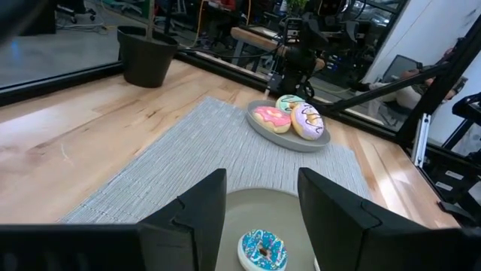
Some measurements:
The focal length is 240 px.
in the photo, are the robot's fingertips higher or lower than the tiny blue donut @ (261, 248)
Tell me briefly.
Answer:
The robot's fingertips are higher in the photo.
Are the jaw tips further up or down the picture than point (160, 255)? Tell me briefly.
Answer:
The jaw tips are further up in the picture.
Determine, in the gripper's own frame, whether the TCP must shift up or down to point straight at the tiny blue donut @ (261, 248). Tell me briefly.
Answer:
Go down.
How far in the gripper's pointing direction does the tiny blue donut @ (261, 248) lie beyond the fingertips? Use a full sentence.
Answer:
Projected onto the approach axis, the distance from the fingertips to the tiny blue donut @ (261, 248) comes to 9.0 centimeters.
